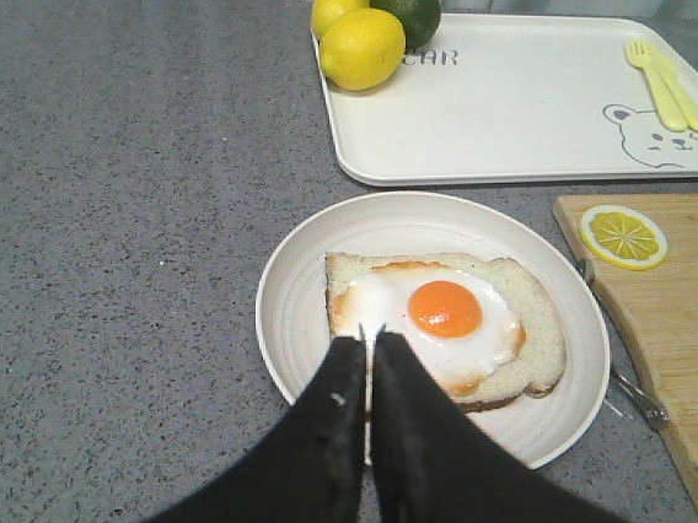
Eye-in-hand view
Query: Does the spot at pixel <487, 176> fall at a range of less than 92 cm from the camera? (yes/no)
Result: yes
Query: Which is closest to the camera between the spot at pixel <612, 270> and the spot at pixel <354, 0>?
Result: the spot at pixel <612, 270>
Query: How much distance separates the camera from the spot at pixel <535, 74>? [centimeters]
Result: 57.7 cm
Query: Could you estimate how far the spot at pixel <556, 7> is from the camera? [centimeters]
Result: 74.0 cm
Query: What's the depth to the spot at pixel <633, 473>? [centimeters]
Result: 31.0 cm
Query: Report the depth value at the spot at pixel <687, 269>. [centimeters]
Result: 39.4 cm
